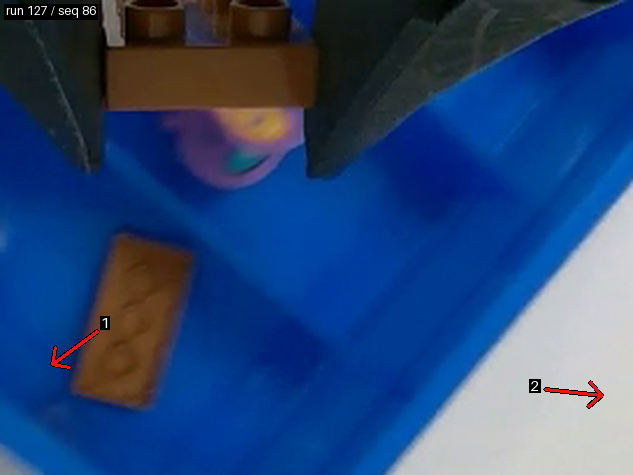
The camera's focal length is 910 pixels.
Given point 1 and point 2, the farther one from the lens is point 2.
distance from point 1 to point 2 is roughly 242 millimeters
